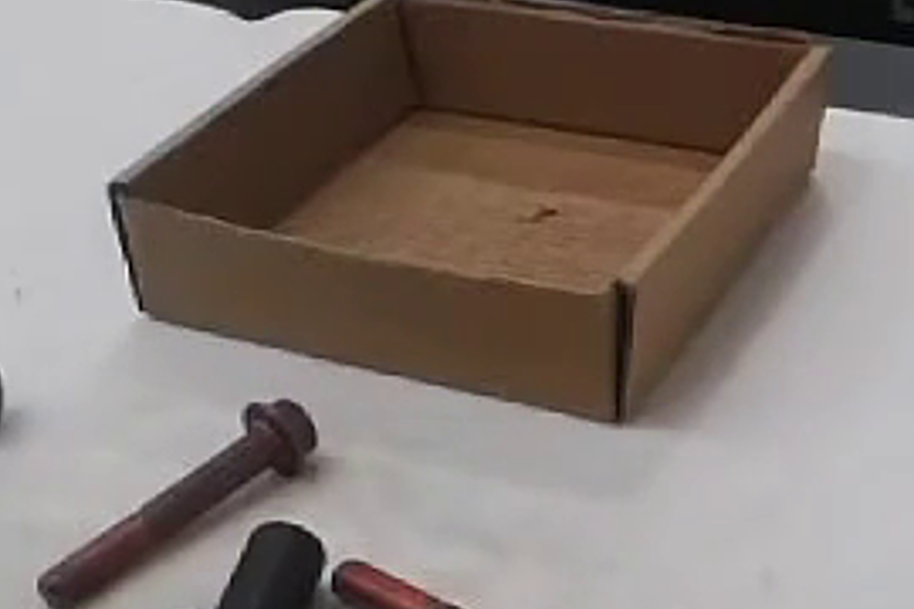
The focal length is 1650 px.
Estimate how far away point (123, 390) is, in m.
0.437
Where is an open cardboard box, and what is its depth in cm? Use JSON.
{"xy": [485, 194], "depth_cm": 51.5}
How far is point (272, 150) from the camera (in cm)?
50.2
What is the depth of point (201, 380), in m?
0.438
